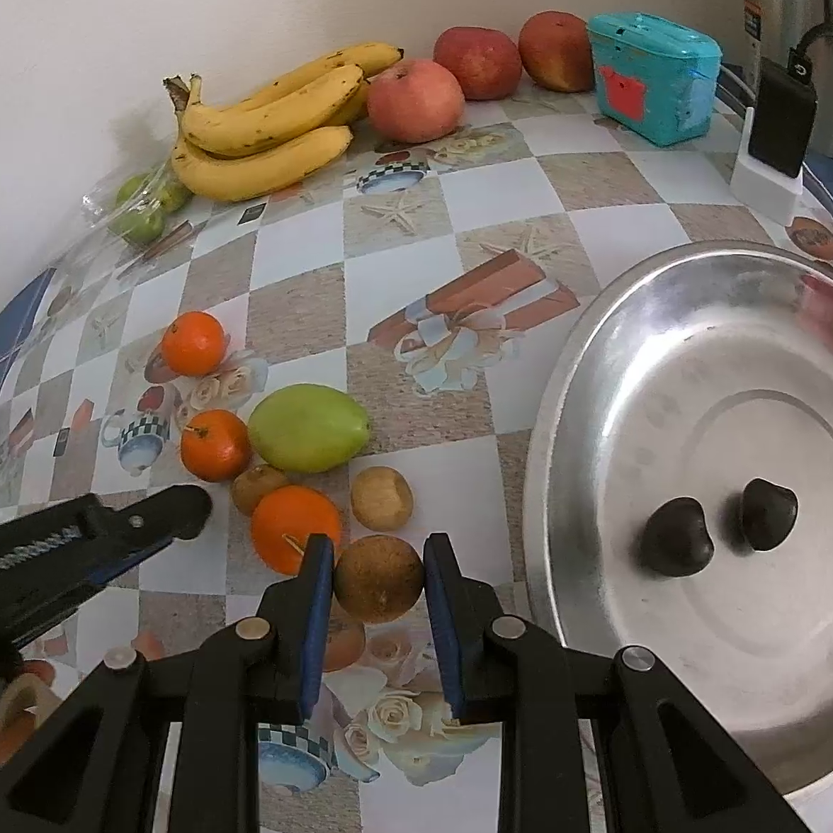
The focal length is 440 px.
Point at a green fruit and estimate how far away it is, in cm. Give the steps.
Location: (306, 426)
Opposite edges: (248, 428), (368, 428)
Span in pixels = 368 − 248 = 120 px
True span ≈ 5.2 cm
Depth = focal length × true span ÷ span in pixels = 440 × 5.2 ÷ 120 = 19.1 cm
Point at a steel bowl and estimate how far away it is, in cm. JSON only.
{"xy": [723, 365], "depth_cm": 14.8}
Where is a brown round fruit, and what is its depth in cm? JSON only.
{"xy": [377, 579], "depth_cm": 11.1}
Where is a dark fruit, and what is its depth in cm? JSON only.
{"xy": [676, 547], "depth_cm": 12.0}
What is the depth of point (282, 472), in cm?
18.8
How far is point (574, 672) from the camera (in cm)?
7.0
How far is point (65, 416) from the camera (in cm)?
30.6
